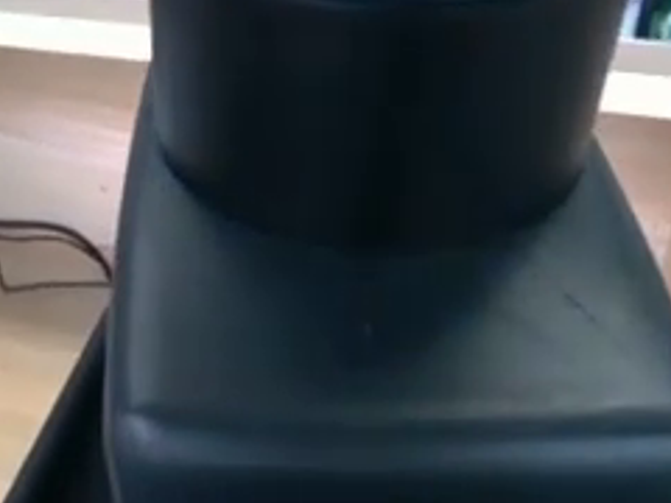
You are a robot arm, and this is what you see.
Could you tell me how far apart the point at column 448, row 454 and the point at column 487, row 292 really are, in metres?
0.013 m
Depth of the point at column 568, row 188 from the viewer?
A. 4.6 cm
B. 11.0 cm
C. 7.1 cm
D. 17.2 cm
C.
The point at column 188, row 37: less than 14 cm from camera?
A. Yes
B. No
A.
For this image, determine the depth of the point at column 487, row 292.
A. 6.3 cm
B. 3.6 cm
A.
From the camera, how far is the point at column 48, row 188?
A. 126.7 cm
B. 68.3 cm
B.
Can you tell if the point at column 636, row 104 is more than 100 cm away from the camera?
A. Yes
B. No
B.
